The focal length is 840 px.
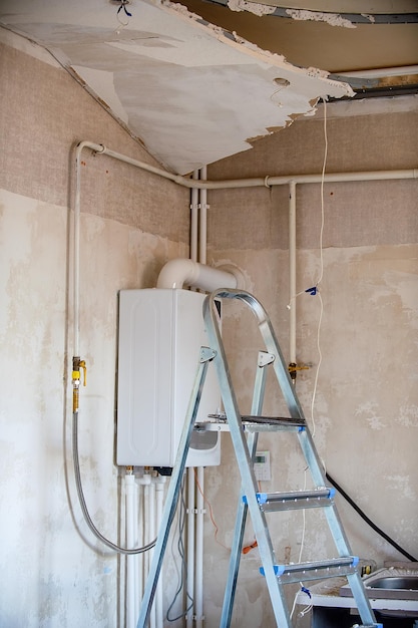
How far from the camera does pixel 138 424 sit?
4.23 metres

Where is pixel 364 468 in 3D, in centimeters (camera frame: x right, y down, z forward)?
(86, 86, 464)

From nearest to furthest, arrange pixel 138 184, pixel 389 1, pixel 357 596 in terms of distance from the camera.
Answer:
pixel 357 596 → pixel 389 1 → pixel 138 184

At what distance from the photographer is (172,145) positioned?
4645 millimetres

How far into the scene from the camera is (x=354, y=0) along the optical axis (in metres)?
3.88

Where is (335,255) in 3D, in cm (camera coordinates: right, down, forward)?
(72, -34, 481)

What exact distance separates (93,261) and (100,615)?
174 cm

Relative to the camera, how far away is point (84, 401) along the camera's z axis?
13.3 feet

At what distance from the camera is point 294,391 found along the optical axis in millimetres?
3393

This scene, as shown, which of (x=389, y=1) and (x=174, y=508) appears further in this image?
(x=389, y=1)

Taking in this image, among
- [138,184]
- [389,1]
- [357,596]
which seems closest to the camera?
[357,596]

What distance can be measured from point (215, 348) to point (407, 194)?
6.57 ft

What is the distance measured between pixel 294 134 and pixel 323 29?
915 mm

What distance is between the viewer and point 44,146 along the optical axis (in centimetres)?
385

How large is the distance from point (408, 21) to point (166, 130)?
1341 millimetres

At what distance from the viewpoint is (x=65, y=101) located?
4.00 metres

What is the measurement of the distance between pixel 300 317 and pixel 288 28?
1594 mm

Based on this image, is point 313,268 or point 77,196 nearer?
point 77,196

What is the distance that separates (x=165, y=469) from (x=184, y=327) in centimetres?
72

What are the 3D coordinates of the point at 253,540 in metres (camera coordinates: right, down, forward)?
(0.25, 1.29, 4.79)

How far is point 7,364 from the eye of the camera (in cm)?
357

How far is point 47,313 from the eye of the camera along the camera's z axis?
382 cm

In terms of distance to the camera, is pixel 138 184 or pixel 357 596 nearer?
pixel 357 596
